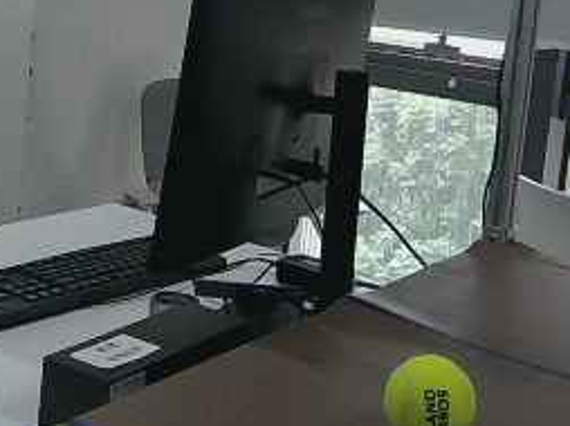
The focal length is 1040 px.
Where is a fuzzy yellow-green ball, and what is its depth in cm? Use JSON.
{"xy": [429, 400], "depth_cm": 76.8}
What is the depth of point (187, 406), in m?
0.813
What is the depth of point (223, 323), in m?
1.103
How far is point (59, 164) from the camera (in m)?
2.498
